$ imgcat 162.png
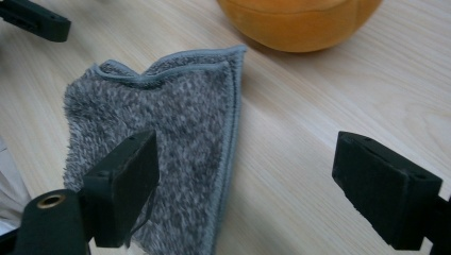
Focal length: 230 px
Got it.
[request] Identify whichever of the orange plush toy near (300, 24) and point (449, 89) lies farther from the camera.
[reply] Point (449, 89)
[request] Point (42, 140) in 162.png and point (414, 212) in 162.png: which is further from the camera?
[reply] Point (42, 140) in 162.png
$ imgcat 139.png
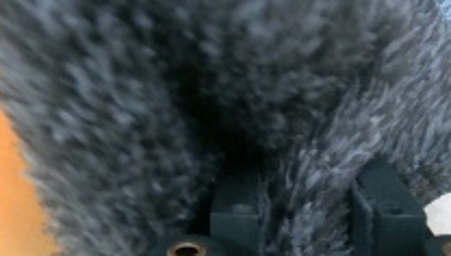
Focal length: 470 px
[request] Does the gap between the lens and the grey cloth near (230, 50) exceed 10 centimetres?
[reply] No
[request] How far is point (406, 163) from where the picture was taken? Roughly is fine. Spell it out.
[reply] Ten centimetres
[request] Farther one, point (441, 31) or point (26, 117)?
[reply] Point (441, 31)
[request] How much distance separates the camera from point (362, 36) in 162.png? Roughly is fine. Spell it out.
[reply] Twenty-one centimetres
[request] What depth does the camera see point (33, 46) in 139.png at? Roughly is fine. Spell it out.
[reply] Seven centimetres
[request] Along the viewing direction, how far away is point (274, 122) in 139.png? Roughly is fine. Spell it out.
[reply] Nine centimetres
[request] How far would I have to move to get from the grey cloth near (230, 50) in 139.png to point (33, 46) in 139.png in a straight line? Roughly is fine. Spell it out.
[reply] Three centimetres
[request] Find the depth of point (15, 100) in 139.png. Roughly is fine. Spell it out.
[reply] Eight centimetres
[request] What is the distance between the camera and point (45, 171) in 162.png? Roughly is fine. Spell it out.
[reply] Eighteen centimetres
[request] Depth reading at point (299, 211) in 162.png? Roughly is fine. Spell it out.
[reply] Fifteen centimetres
